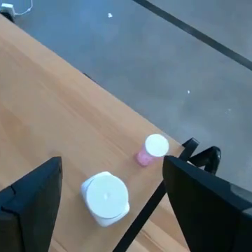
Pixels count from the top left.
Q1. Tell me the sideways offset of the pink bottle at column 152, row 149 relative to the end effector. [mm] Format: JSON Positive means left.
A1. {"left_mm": -52}

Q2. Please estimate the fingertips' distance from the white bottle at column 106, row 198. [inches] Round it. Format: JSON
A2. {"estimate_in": 4}

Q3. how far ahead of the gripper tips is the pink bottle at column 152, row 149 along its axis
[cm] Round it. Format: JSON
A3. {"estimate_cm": 13}

